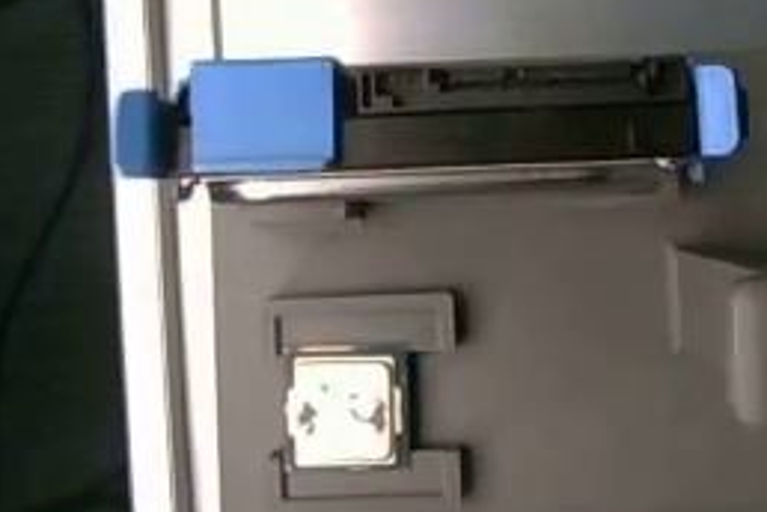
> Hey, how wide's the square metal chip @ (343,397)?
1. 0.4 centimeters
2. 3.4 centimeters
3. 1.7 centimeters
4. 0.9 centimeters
2. 3.4 centimeters
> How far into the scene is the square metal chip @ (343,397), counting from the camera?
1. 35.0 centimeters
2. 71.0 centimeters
1. 35.0 centimeters
